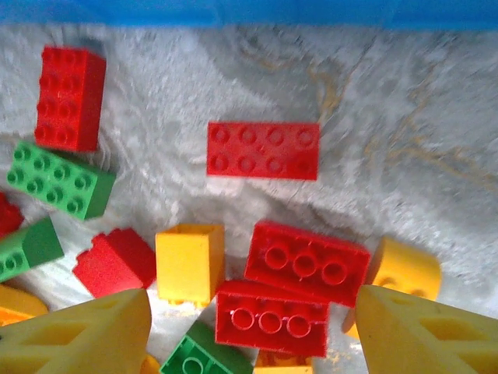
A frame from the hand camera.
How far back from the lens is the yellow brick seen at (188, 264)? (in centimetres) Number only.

17

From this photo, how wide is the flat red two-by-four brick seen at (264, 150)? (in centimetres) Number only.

3

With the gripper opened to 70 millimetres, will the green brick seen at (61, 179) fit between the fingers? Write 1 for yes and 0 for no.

1

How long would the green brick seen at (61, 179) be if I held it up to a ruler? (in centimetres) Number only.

7

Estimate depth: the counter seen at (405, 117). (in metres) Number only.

0.17

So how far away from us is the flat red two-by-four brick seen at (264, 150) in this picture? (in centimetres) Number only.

17

